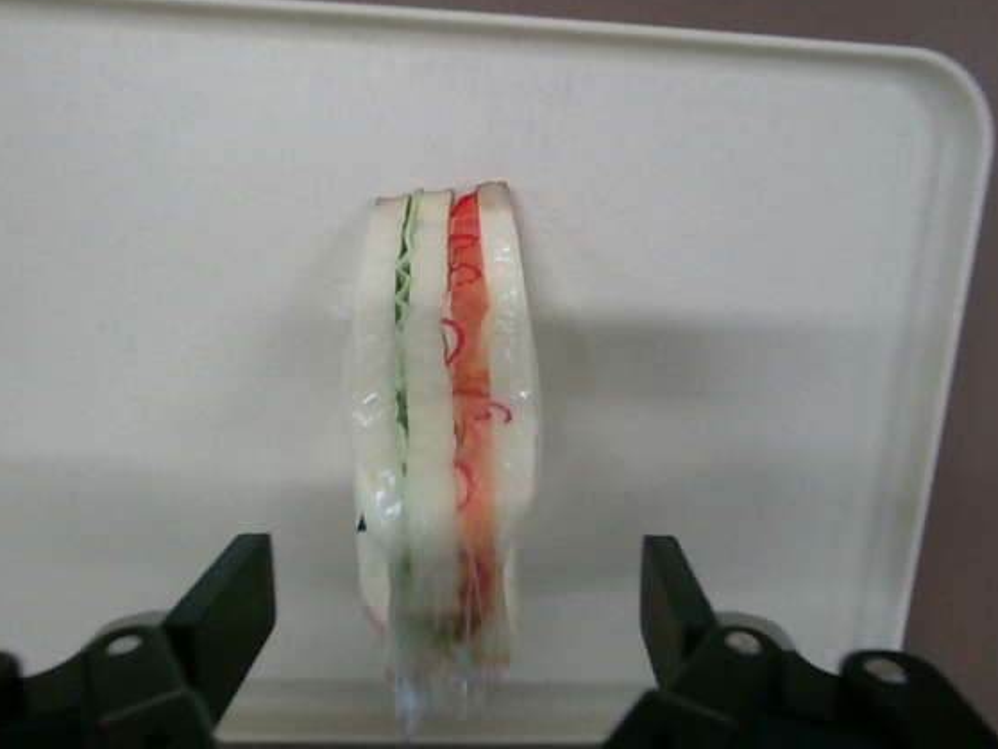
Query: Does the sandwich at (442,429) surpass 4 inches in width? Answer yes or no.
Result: No
